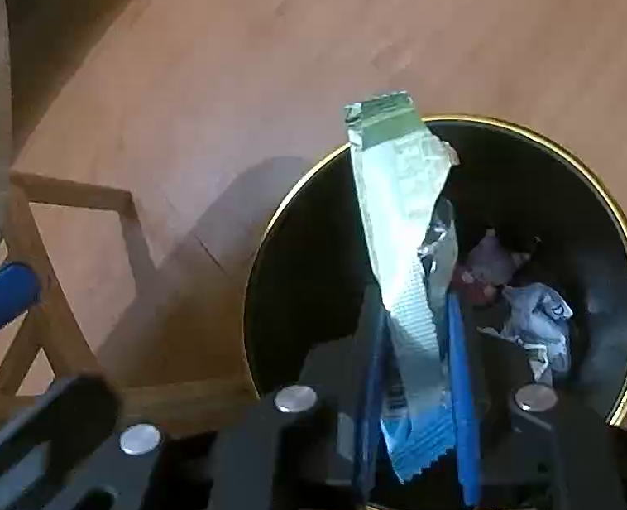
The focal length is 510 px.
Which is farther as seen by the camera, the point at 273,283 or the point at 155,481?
the point at 273,283

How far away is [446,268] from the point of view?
0.120m

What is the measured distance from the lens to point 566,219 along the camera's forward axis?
0.320 meters

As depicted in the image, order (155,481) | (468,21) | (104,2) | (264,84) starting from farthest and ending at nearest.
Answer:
(104,2), (264,84), (468,21), (155,481)

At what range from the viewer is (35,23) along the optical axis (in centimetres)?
116.2

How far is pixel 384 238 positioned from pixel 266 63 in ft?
2.171

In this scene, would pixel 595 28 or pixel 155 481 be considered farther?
pixel 595 28

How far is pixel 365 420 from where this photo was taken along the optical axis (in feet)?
0.267

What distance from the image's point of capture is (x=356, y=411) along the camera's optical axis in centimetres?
8.2

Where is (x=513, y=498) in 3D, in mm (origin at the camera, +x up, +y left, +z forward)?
(-39, -28, 68)

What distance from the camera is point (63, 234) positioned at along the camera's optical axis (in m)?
0.851

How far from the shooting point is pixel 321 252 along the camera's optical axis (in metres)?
0.386

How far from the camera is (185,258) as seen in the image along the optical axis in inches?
27.65

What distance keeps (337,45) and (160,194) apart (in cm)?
34.4

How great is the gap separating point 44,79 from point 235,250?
0.760m

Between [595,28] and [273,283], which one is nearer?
[273,283]

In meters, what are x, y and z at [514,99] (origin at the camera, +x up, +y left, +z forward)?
(0.180, -0.232, 0.541)

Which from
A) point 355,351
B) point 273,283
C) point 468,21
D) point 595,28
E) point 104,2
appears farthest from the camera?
point 104,2

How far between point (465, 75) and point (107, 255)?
23.71 inches

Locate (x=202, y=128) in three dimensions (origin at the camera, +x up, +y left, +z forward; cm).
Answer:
(18.4, 17.3, 74.4)

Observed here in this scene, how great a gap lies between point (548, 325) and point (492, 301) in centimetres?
6.4

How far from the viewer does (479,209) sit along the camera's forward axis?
0.422 m

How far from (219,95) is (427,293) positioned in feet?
2.287
